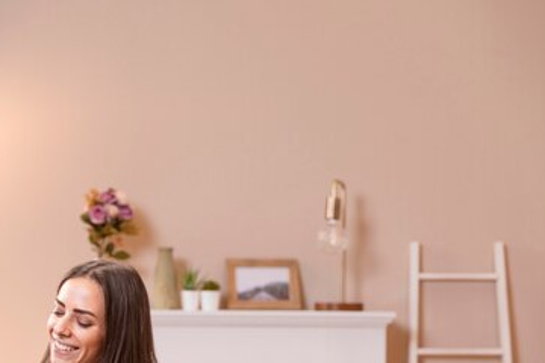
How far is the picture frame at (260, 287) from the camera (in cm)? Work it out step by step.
Edge pixels: (226, 284), (302, 284)
Real span: about 26.4 cm
Span in pixels = 302 - 226 = 76 px
Focal length: about 1260 px
Depth = focal length * real span / span in pixels = 1260 * 26.4 / 76 = 437.7 cm
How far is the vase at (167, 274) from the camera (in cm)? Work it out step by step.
Edge pixels: (165, 246), (165, 310)
Real span: about 21.5 cm
Span in pixels = 310 - 246 = 64 px
Depth = focal length * real span / span in pixels = 1260 * 21.5 / 64 = 423.3 cm
